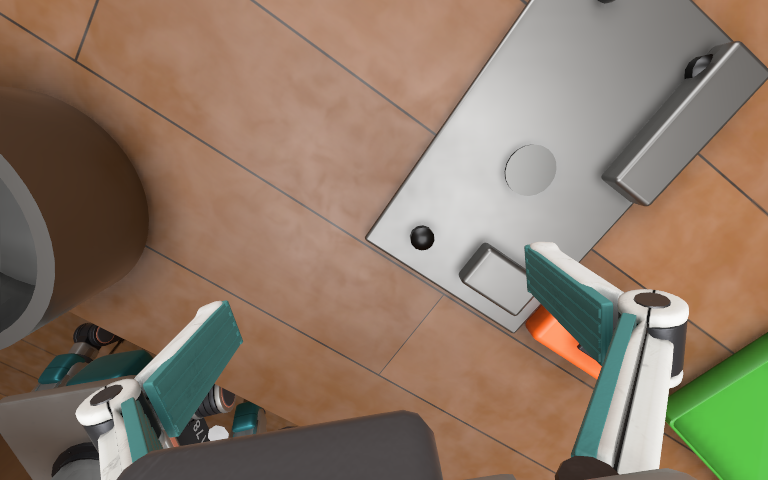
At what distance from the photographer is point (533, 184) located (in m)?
0.359

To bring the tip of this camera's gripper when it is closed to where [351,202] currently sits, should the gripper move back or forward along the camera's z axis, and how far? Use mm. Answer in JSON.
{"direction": "forward", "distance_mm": 207}

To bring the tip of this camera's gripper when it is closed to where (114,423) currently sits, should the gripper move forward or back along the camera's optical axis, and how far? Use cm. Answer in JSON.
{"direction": "back", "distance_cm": 7.1}

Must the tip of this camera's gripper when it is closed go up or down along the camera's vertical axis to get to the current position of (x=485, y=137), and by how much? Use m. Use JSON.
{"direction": "up", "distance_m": 0.130}

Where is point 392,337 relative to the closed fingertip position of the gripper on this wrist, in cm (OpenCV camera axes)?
(1.4, 9.4, 26.1)

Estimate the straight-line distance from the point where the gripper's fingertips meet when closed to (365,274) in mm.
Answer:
235

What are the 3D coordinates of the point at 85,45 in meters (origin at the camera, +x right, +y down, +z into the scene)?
(-0.282, -0.184, 0.329)

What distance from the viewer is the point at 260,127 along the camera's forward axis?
0.353m

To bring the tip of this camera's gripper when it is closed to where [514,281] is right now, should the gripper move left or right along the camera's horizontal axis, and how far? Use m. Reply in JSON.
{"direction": "right", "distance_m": 0.144}

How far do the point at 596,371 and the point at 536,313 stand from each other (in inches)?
3.83

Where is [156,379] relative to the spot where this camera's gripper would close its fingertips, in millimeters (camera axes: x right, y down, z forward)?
(-74, 20, -53)

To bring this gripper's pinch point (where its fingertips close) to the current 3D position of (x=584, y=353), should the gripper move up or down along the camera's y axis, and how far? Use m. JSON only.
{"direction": "down", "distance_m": 0.104}

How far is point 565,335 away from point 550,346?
2.1cm

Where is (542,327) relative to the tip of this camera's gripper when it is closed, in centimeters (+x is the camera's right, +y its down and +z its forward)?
(18.3, 7.2, 22.3)

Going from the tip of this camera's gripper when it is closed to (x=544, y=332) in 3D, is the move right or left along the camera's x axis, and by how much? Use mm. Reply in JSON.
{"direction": "right", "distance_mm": 185}

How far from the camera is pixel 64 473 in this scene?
24.64 inches

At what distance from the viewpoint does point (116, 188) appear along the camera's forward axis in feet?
1.085

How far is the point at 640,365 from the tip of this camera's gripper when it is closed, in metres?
0.107

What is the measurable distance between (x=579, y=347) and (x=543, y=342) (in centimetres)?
3.6

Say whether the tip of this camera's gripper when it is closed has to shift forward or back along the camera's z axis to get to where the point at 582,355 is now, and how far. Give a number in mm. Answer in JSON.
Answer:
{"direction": "forward", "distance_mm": 232}
